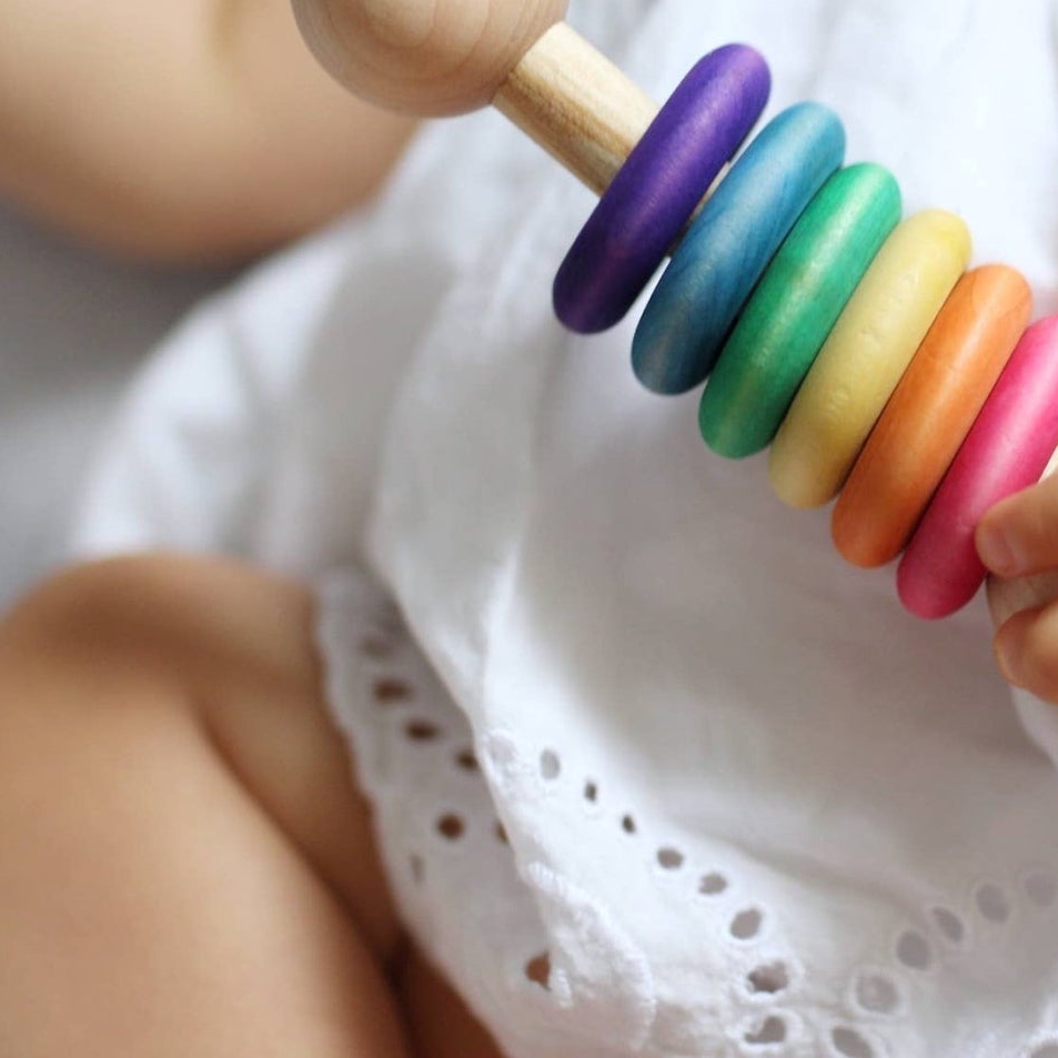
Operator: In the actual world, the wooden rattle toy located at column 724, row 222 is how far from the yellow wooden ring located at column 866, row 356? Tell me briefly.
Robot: Around 24 mm.
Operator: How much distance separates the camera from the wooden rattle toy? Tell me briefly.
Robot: I'd estimate 299 mm.
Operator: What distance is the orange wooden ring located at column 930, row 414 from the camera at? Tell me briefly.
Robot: Roughly 302 mm.
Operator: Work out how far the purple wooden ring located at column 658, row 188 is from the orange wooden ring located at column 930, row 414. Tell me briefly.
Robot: Roughly 43 mm.
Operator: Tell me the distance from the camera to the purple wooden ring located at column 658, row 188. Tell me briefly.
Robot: Depth: 299 mm.
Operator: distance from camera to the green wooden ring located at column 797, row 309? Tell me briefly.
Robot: About 300 mm from the camera.
